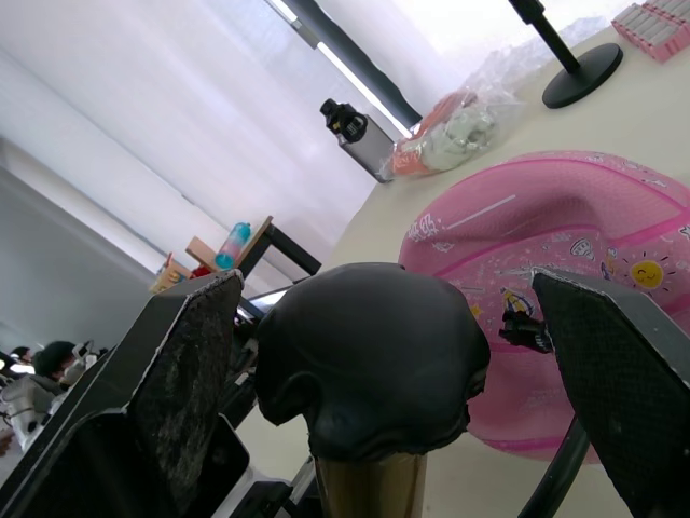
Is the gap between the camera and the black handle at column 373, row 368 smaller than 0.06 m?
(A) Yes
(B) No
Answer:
B
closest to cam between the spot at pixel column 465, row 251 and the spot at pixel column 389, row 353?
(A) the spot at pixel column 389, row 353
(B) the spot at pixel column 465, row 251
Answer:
A
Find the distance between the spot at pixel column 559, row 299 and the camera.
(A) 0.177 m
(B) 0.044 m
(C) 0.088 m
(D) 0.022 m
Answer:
C
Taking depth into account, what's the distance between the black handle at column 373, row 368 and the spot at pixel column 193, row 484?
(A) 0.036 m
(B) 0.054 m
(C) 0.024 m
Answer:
A
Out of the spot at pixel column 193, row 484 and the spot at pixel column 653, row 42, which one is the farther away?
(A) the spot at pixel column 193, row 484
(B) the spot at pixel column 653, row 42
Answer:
B
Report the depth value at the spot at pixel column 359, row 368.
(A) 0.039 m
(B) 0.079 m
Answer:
B
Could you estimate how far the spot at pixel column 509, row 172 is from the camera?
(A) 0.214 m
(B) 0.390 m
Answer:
A
